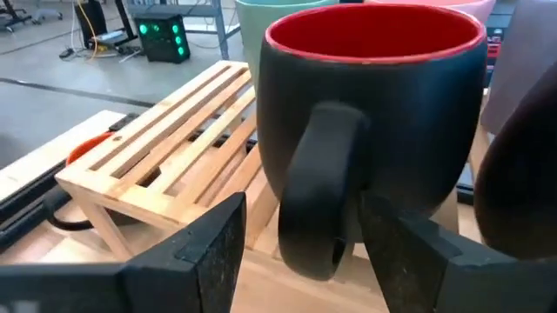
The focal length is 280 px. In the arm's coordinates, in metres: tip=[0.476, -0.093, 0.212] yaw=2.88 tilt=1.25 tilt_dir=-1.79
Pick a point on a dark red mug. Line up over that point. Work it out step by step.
Dark red mug: at (375, 130)
Spot straight below the gripper: (305, 204)
Error right in the image ≈ 0.029 m
Error up in the image ≈ 0.013 m
Image right, in the arm's axes = (cos(yaw), sin(yaw)) = (cos(2.88), sin(2.88)) = (-0.966, 0.259)
Image up, in the arm's axes = (-sin(yaw), cos(yaw)) = (-0.259, -0.966)
Move = error right × image right + error up × image up = 0.029 × (-0.966, 0.259) + 0.013 × (-0.259, -0.966) = (-0.031, -0.005) m
New position = tip + move = (0.476, -0.093) + (-0.031, -0.005) = (0.445, -0.098) m
Length of the move = √((-0.031)² + (-0.005)²) = 0.031 m
Lined up to begin with (within 0.02 m)? 0.031 ≥ 0.02, so no
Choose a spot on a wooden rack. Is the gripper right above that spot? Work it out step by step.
Wooden rack: at (165, 149)
Spot straight below the gripper: (305, 204)
Error right in the image ≈ -0.114 m
Error up in the image ≈ 0.117 m
Image right, in the arm's axes = (cos(yaw), sin(yaw)) = (cos(2.88), sin(2.88)) = (-0.966, 0.259)
Image up, in the arm's axes = (-sin(yaw), cos(yaw)) = (-0.259, -0.966)
Move = error right × image right + error up × image up = -0.114 × (-0.966, 0.259) + 0.117 × (-0.259, -0.966) = (0.080, -0.143) m
New position = tip + move = (0.476, -0.093) + (0.080, -0.143) = (0.556, -0.236) m
Length of the move = √(0.080² + (-0.143)²) = 0.164 m
Lined up (within 0.02 m)? 0.164 ≥ 0.02, so no
